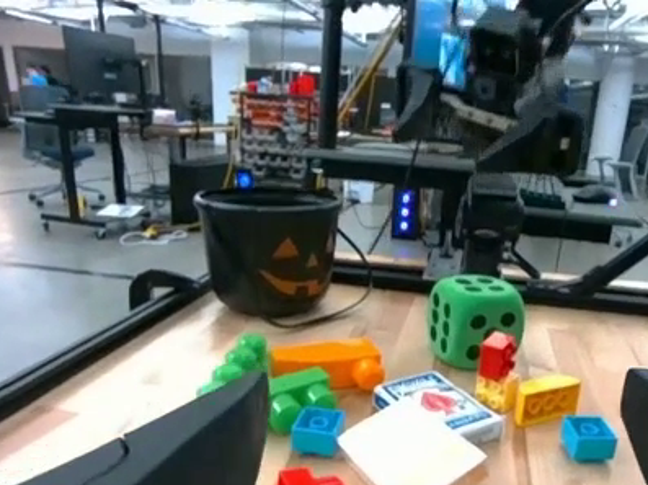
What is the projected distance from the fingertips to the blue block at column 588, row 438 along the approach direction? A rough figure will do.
About 25 centimetres

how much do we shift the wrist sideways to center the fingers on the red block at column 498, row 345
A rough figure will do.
Right: 7 centimetres

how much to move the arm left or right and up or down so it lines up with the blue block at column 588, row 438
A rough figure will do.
Right: 13 centimetres, down: 18 centimetres

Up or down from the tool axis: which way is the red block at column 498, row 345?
Down

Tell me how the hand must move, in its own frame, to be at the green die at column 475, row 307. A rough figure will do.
Right: 6 centimetres, down: 13 centimetres, forward: 39 centimetres

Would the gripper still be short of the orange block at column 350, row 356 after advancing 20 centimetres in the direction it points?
Yep

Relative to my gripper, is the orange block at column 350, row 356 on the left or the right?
Left

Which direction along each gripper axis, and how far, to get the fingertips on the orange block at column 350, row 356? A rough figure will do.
Left: 6 centimetres, down: 16 centimetres, forward: 35 centimetres

